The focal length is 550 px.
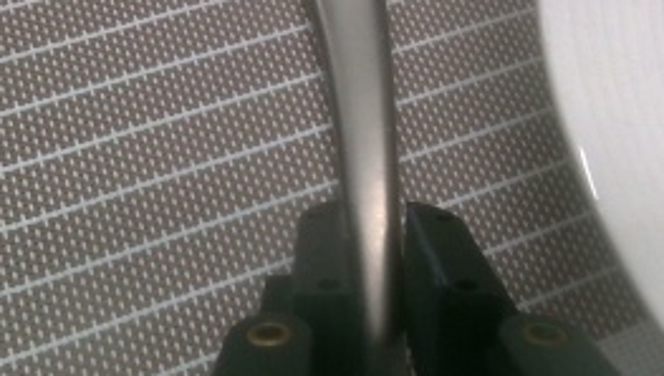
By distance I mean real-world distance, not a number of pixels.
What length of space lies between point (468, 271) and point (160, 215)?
0.06 meters

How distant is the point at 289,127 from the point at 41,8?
6.2 cm

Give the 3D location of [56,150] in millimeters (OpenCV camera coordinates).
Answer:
(-57, -8, 113)

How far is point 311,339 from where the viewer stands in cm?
6.9

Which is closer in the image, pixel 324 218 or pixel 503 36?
pixel 324 218

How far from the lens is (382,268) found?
0.09 m

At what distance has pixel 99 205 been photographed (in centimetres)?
11.1

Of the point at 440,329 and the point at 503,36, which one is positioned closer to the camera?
the point at 440,329

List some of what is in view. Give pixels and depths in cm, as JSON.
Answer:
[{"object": "metal handle", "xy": [357, 102], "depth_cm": 10.8}]

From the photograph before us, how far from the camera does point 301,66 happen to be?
12.0cm

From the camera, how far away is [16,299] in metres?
0.10

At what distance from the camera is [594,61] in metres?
0.09

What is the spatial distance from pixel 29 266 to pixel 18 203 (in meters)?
0.01

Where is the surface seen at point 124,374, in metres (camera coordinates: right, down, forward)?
(-0.039, 0.035, 0.101)

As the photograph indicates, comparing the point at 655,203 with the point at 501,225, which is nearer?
the point at 655,203

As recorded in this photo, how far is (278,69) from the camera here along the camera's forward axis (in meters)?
0.12

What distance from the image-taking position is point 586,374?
6.2 cm

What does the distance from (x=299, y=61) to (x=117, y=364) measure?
2.88 inches
